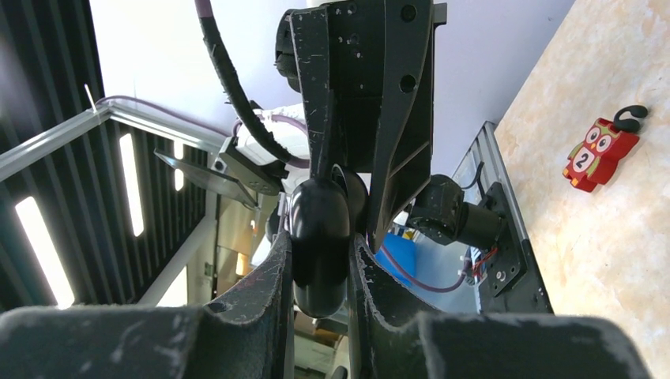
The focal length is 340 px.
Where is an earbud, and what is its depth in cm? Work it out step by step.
Pixel: (629, 125)
Endpoints: (623, 130), (636, 105)
Size in pixels = sqrt((636 - 623)^2 + (130 - 105)^2) = 28 px
Actual size ≈ 2.6 cm
Distance = focal length * actual size / size in pixels = 340 * 2.6 / 28 = 31.6 cm
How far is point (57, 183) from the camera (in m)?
2.362
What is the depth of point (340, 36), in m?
0.185
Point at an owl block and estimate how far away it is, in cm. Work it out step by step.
Pixel: (607, 142)
Endpoints: (580, 143), (615, 168)
Size in pixels = sqrt((615 - 580)^2 + (168 - 143)^2) = 43 px
Actual size ≈ 4.6 cm
Distance = focal length * actual size / size in pixels = 340 * 4.6 / 43 = 36.4 cm
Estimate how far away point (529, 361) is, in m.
0.030
